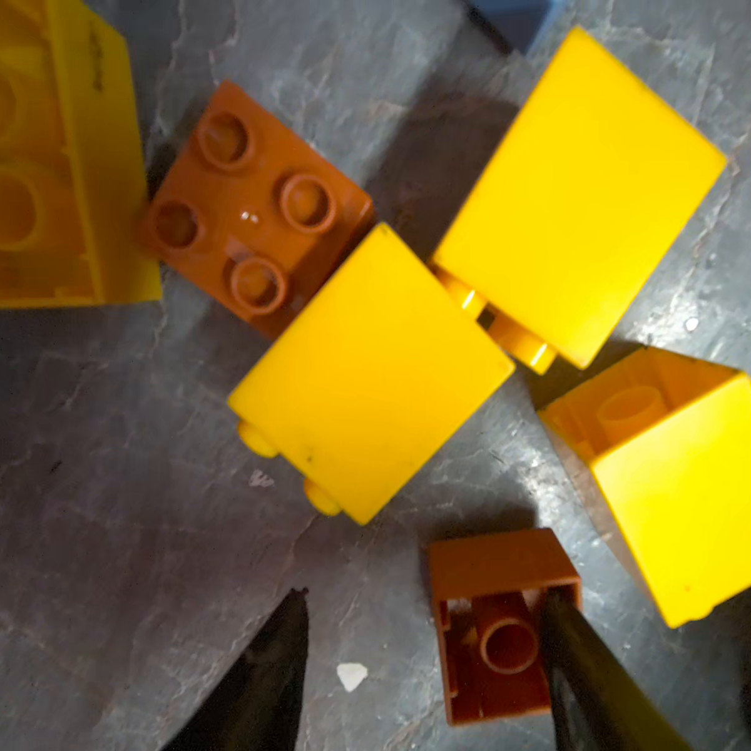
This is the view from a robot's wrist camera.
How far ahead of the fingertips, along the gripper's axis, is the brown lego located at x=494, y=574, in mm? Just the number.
6
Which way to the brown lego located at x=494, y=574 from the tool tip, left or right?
right
